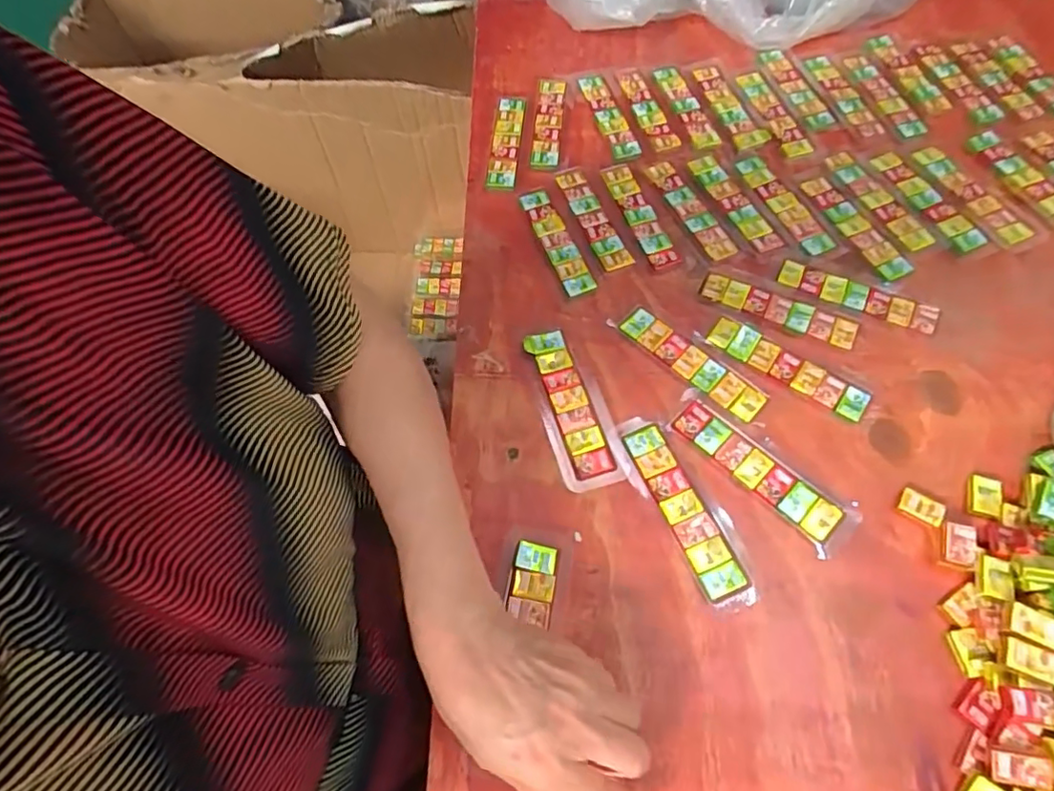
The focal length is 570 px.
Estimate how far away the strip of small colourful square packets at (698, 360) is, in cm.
42.7
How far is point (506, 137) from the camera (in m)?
0.533
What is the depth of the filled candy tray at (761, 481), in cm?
39.0
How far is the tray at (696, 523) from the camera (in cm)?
38.0
